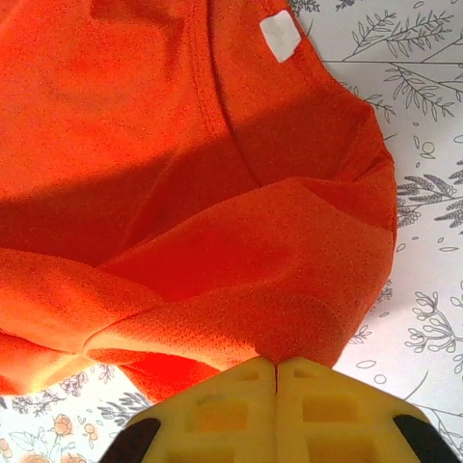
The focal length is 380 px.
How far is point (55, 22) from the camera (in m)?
0.24
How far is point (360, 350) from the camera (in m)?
0.22
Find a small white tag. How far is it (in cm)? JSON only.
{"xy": [280, 35], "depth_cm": 20.6}
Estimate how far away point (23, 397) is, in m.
0.30
